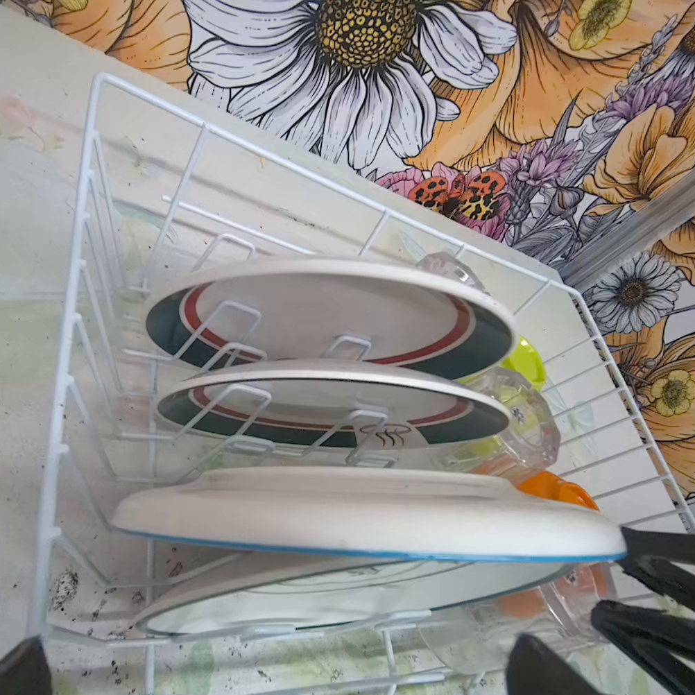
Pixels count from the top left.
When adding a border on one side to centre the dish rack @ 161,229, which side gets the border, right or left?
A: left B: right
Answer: A
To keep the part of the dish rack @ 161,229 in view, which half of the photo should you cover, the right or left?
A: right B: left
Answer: A
